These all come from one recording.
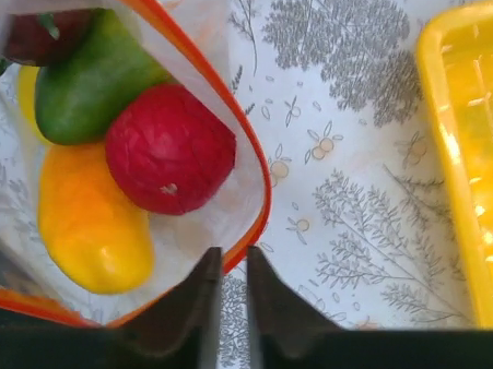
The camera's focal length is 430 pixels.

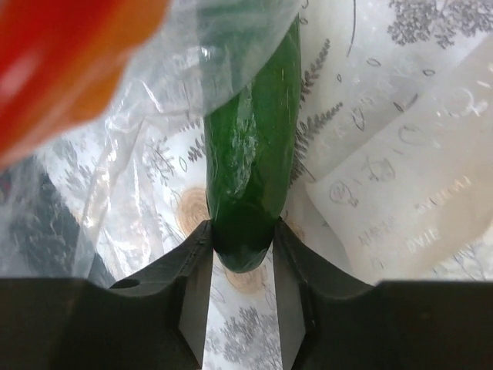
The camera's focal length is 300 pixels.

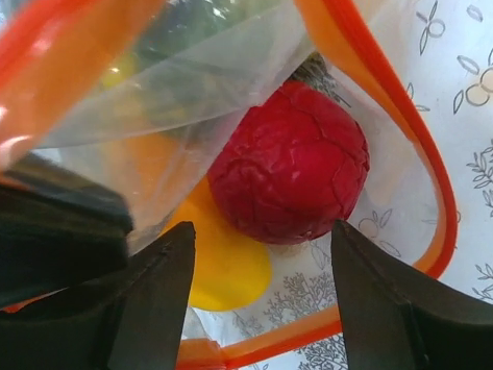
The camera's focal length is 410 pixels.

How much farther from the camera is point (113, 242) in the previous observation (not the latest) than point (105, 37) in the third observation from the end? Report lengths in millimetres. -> 35 mm
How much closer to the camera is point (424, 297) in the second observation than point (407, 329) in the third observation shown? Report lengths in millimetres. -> 37 mm
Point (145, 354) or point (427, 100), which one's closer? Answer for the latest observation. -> Point (145, 354)
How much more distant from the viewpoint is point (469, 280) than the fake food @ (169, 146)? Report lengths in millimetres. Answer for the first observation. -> 38 mm
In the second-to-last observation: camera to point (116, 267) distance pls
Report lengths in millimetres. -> 245 mm
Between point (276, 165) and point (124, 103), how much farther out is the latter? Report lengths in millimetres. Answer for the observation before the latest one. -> 72 mm
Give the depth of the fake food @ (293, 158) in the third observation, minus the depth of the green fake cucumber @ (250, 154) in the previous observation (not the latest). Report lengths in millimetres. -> 26 mm
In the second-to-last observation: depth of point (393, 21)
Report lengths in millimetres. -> 119 mm
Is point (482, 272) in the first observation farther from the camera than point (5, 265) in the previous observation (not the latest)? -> No
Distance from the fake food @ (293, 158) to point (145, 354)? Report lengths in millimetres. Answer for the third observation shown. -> 81 mm
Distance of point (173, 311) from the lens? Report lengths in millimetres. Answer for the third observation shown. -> 118 mm
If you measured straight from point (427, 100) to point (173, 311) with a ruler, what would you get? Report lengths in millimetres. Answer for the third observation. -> 133 mm
